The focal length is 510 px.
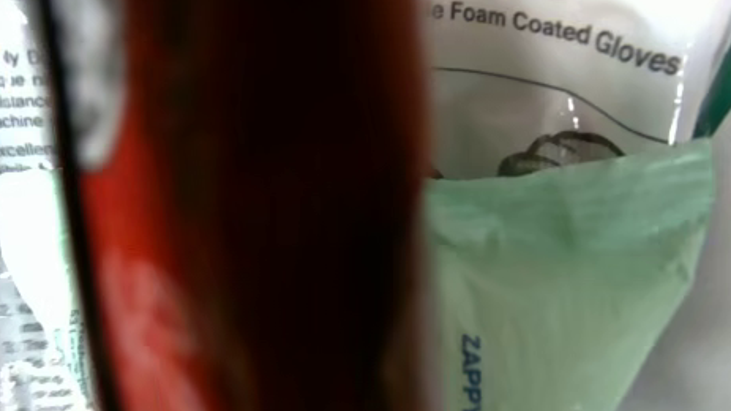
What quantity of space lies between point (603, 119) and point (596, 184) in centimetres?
1.4

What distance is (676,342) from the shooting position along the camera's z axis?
10.3cm

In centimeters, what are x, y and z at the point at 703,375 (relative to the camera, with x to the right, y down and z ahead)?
(7.0, 3.5, 10.5)

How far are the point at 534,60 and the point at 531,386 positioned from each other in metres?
0.050

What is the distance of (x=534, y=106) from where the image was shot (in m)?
0.084

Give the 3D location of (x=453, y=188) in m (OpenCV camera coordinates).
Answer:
(0.013, -0.002, 0.074)

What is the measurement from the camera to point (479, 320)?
70 millimetres

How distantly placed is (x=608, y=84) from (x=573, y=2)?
0.014 meters

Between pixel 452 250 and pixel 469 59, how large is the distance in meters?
0.033

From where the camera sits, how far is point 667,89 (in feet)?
0.276

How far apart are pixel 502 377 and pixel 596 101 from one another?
0.152ft

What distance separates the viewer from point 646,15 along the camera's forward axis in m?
0.082

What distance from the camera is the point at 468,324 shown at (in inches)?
2.76

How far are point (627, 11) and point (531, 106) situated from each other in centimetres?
2.0

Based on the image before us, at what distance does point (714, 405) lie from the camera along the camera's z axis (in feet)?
0.348

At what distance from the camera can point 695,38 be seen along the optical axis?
0.272ft

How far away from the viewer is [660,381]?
10.4cm

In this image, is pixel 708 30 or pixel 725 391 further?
pixel 725 391

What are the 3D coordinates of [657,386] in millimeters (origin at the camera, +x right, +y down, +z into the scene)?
(60, 37, 105)
